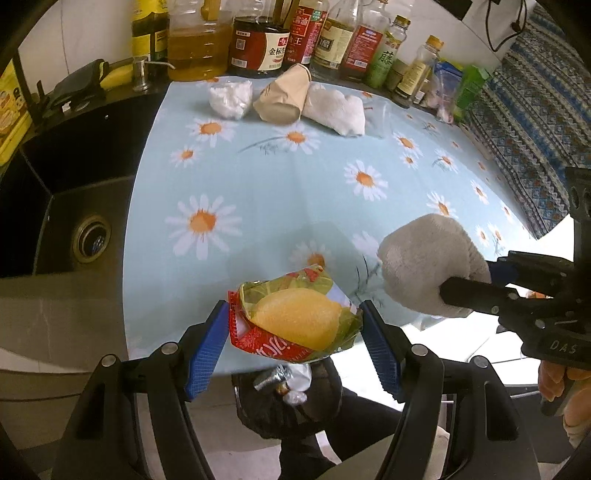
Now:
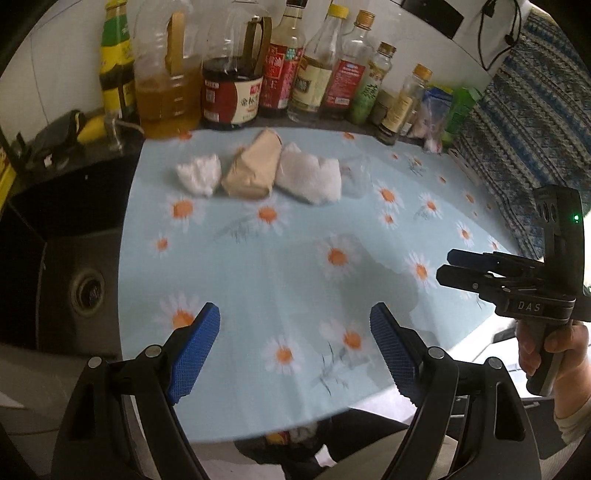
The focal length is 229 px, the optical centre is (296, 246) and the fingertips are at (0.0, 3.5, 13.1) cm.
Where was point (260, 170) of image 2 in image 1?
[291, 95]
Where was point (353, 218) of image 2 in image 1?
[377, 152]
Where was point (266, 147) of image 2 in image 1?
[296, 78]
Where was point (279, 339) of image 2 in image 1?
[310, 244]
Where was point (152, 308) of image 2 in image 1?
[169, 210]
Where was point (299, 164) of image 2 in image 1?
[327, 97]
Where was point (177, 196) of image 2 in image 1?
[205, 119]
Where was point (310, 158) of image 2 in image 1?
[337, 93]
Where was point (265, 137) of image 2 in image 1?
[296, 71]
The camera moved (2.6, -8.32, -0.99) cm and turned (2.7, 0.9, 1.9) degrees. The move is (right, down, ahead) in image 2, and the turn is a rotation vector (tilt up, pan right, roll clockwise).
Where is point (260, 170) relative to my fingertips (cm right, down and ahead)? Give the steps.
Match in image 1: (291, 95)
Lens distortion: too large to triangulate
Depth by eye ≈ 24.6 cm
Right of the camera ≈ -4.1 cm
Down from the camera ≈ -8.6 cm
From the fingertips = (right, down, depth) - fingertips = (-4.1, -8.6, 24.6) - (0.0, 3.5, 13.1) = (-4.1, -12.1, 11.5) cm
Between the fingers? no
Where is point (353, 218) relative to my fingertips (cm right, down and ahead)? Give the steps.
Match in image 1: (377, 152)
Lens distortion: too large to triangulate
Depth by eye ≈ 30.6 cm
Right of the camera ≈ 7.8 cm
Down from the camera ≈ -3.9 cm
From the fingertips = (right, down, depth) - fingertips = (7.8, -3.9, 30.6) - (0.0, 3.5, 13.1) = (7.8, -7.4, 17.5) cm
Between the fingers? no
